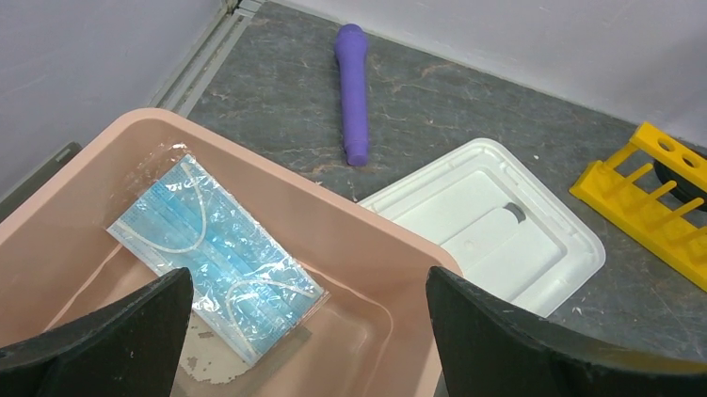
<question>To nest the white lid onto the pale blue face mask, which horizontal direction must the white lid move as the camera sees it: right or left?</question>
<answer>Left.</answer>
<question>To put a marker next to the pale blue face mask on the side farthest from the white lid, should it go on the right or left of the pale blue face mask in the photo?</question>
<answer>Left.</answer>
